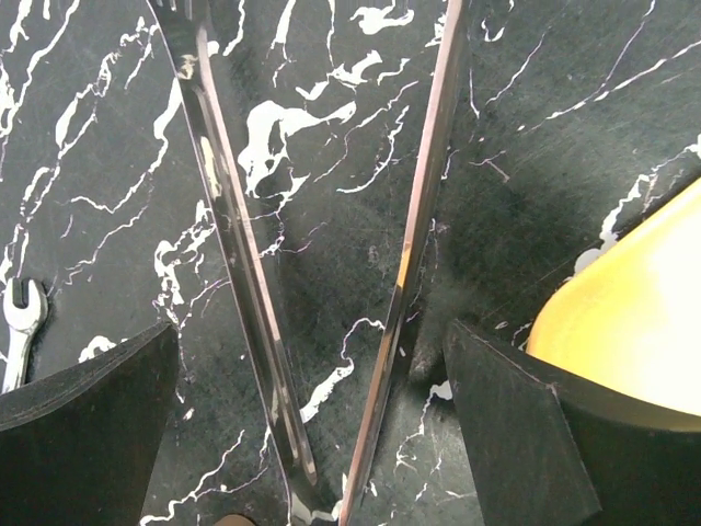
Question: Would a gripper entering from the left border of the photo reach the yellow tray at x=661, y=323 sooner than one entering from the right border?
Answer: No.

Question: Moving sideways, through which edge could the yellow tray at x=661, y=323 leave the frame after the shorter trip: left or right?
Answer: Right.

